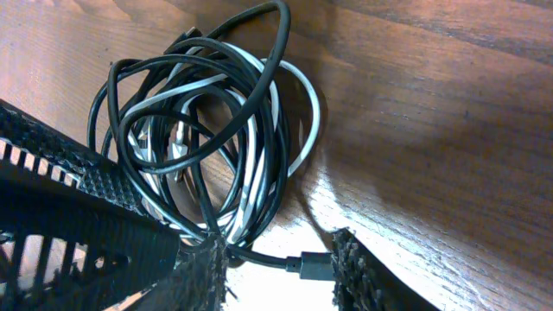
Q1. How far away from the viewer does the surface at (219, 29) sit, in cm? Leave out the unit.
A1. 15.7

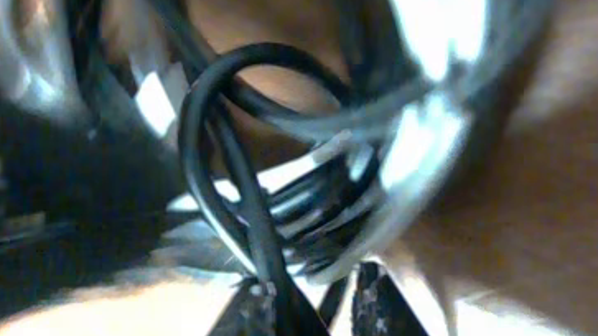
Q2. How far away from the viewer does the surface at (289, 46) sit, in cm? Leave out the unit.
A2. 10.6

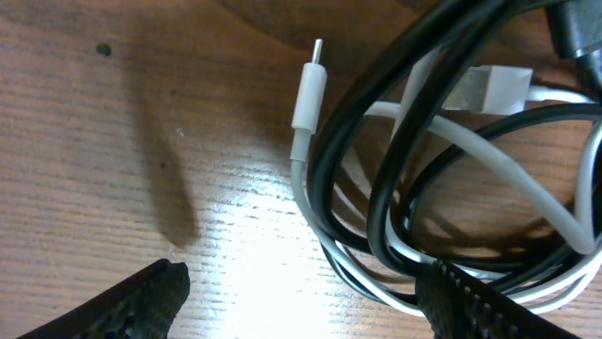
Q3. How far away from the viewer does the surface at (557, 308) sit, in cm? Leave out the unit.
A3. 12.9

